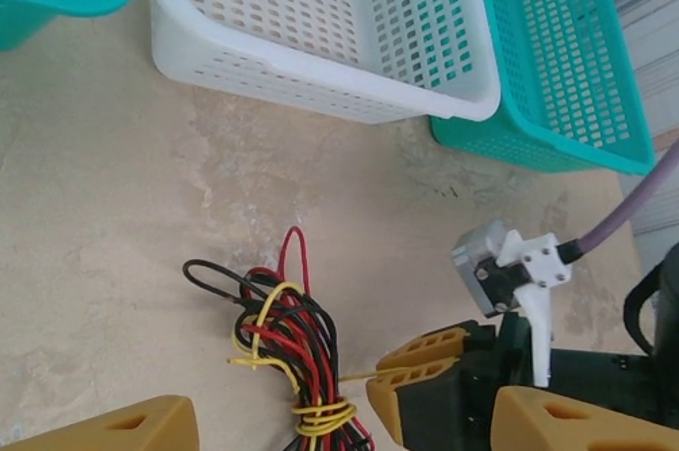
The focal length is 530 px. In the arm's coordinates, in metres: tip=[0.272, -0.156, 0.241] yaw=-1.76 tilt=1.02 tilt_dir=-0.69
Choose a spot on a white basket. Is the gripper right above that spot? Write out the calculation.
White basket: pixel (330, 7)
Going straight down, the gripper lands at: (60, 425)
Gap right in the picture ≈ 0.148 m
Gap up in the picture ≈ 0.342 m
Picture right, in the arm's axes = (cos(yaw), sin(yaw)) = (cos(-1.76), sin(-1.76)) = (-0.188, -0.982)
Picture up, in the arm's axes = (-sin(yaw), cos(yaw)) = (0.982, -0.188)
Move = gap right * picture right + gap up * picture up = 0.148 * (-0.188, -0.982) + 0.342 * (0.982, -0.188) = (0.308, -0.210) m
New position = tip + move = (0.272, -0.156) + (0.308, -0.210) = (0.580, -0.366) m
Length of the move = sqrt(0.308^2 + (-0.210)^2) = 0.373 m
Lined up (within 0.02 m)? 0.373 >= 0.02, so no
